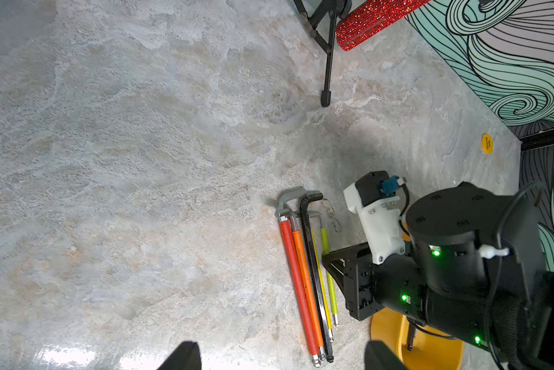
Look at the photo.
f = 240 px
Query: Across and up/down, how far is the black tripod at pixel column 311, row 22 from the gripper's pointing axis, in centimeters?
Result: Right by 4 centimeters and up by 17 centimeters
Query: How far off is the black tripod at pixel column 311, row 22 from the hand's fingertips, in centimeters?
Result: Around 42 centimeters
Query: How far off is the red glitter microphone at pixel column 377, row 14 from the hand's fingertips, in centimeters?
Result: Around 38 centimeters
